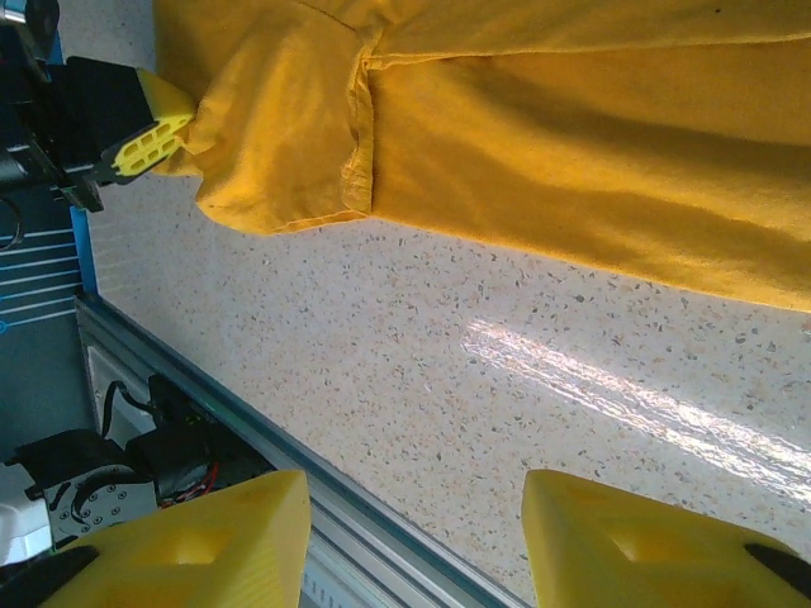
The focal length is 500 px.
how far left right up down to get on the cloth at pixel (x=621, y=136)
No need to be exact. Right by 8 centimeters, up by 5 centimeters.
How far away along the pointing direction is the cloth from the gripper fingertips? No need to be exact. 13 centimeters.
